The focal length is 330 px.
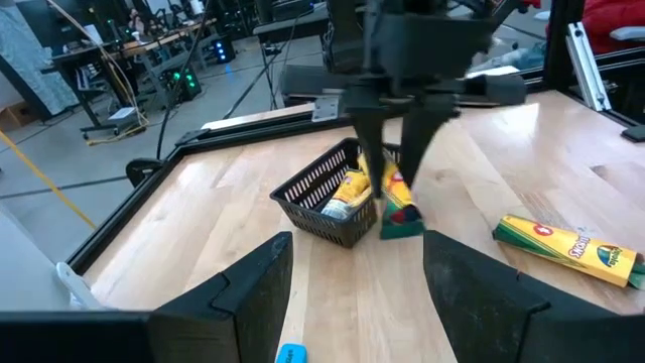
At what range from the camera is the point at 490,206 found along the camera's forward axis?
1.168 feet

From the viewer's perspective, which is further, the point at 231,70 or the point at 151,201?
the point at 231,70

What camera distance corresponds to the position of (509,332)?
6.3 centimetres

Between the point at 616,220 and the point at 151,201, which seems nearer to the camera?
the point at 616,220

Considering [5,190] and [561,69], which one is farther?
[5,190]

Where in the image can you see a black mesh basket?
(328, 202)

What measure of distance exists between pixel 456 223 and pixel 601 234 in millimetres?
123

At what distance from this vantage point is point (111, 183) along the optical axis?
2.661 meters

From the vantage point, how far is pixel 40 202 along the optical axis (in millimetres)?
2662

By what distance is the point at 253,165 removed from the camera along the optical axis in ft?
1.861

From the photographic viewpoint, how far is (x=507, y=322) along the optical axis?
63 mm

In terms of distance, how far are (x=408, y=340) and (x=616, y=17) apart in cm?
135.6

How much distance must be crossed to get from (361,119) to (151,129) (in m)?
3.880

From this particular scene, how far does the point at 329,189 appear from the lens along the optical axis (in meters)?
0.433

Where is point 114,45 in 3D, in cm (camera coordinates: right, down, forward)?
(-229.0, -151.4, 350.6)

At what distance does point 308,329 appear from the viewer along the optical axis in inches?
10.85

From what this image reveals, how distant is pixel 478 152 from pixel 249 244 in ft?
1.081

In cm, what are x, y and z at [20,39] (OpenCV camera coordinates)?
(-375.7, -179.4, 399.5)
